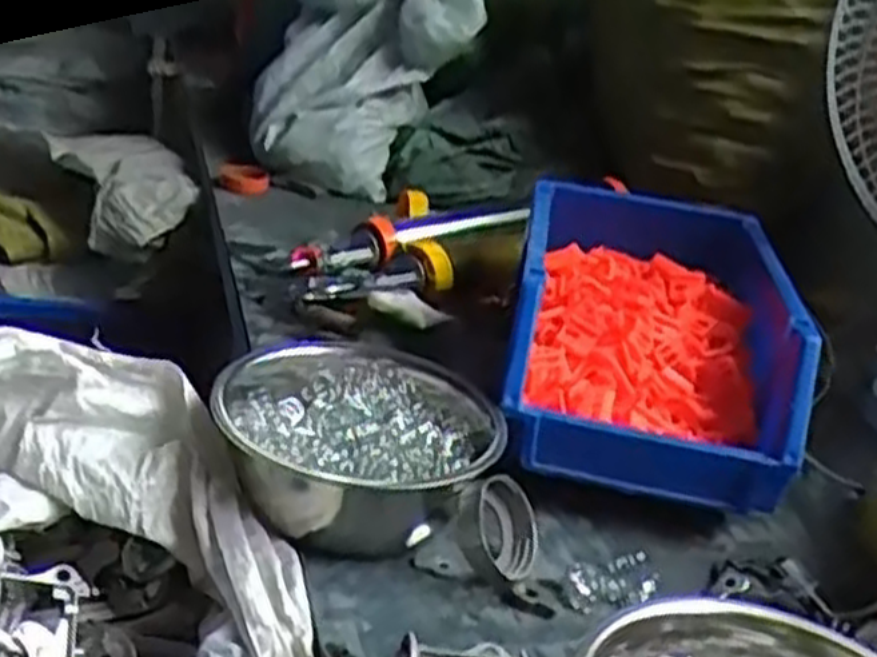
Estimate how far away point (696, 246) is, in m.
0.697
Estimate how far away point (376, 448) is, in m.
0.620
